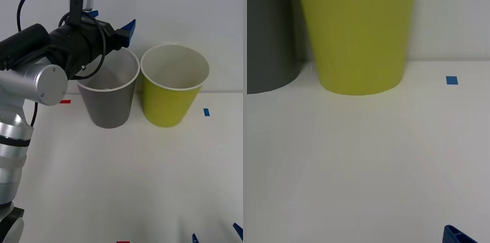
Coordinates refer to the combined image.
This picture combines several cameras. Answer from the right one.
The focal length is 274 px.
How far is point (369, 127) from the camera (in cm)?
38.7
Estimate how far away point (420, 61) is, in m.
0.559
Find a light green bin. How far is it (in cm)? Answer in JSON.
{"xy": [358, 12], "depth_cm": 37.0}
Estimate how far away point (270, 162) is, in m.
0.357
